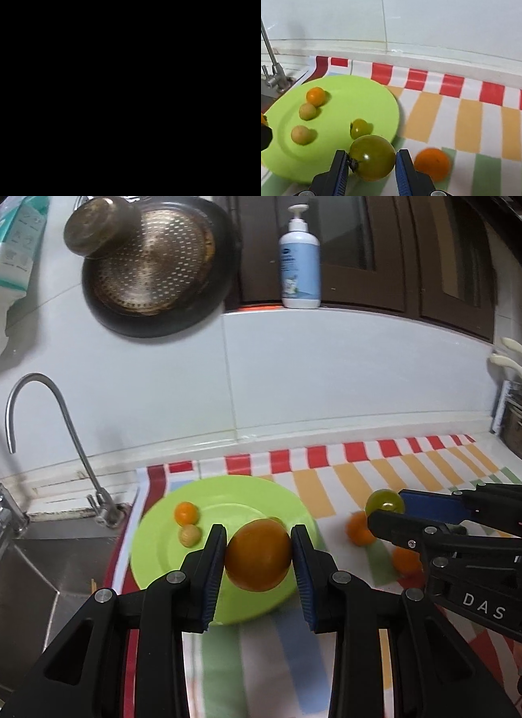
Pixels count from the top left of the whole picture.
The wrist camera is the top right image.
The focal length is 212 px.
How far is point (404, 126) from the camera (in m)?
0.300
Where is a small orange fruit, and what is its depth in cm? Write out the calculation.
Location: (316, 96)
Endpoints: (307, 91), (326, 101)
Span in the image = √((326 − 307)² + (101 − 91)²) = 21 px
Physical span ≈ 3.6 cm
Depth = focal length × physical span ÷ span in the image = 212 × 3.6 ÷ 21 = 36.3 cm
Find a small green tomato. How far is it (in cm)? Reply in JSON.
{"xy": [360, 128], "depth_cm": 27.1}
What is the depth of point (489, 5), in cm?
26.8
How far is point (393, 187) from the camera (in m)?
0.227
